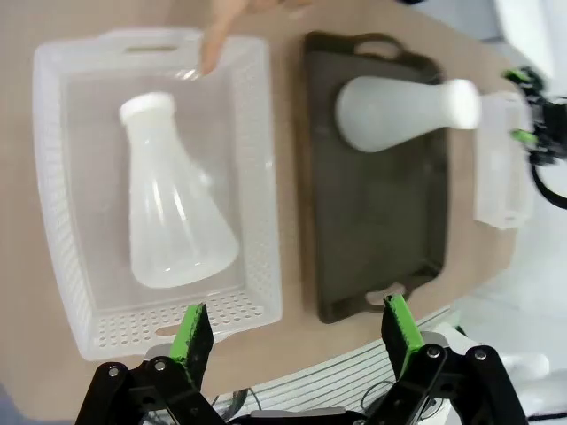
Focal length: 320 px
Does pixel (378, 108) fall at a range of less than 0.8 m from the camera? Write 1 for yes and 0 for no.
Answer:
1
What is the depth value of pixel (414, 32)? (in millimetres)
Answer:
456 mm
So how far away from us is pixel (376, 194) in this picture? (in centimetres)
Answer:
45.3 cm
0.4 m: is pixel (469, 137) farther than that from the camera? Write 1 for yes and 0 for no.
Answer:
1
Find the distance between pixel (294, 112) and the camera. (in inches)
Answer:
14.8 in
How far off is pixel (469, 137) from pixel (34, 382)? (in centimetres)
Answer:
82.2 cm
